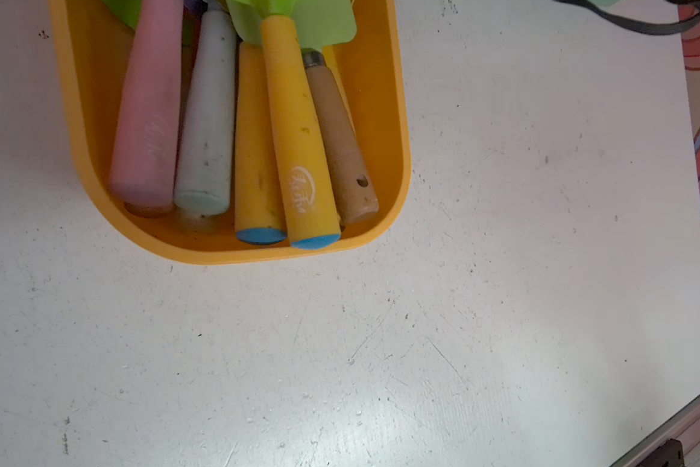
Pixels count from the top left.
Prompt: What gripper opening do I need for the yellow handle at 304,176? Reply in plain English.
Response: 23 mm or so.

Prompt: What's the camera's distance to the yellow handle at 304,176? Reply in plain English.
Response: 198 mm.

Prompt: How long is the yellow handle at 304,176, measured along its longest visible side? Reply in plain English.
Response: Roughly 115 mm at its longest.

